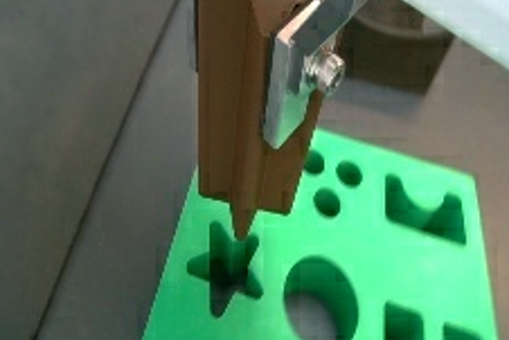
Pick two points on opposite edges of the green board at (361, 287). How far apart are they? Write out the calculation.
Real span ≈ 23.5 cm
Opposite edges: (161, 287), (487, 287)
Apparent span = 487 - 161 = 326 px
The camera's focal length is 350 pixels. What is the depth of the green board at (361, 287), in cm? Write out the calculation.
Distance = focal length × real span / apparent span = 350 × 23.5 / 326 = 25.2 cm
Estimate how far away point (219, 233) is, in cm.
28.1
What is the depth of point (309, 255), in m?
0.263
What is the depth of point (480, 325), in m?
0.240
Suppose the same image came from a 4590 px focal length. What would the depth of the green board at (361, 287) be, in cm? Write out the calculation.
Distance = focal length × real span / apparent span = 4590 × 23.5 / 326 = 330.9 cm
